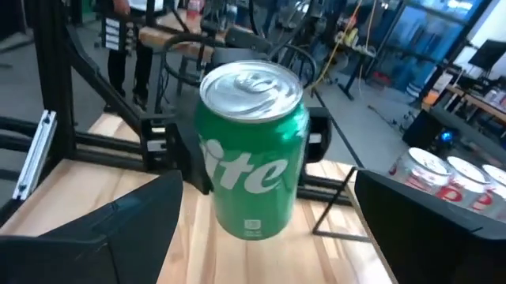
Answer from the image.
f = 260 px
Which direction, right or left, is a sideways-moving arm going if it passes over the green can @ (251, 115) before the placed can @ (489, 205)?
right
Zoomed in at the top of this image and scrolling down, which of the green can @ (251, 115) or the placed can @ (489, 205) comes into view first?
the green can
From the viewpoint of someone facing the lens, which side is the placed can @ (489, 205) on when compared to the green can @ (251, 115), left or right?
left
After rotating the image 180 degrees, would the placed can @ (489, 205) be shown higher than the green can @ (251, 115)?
yes
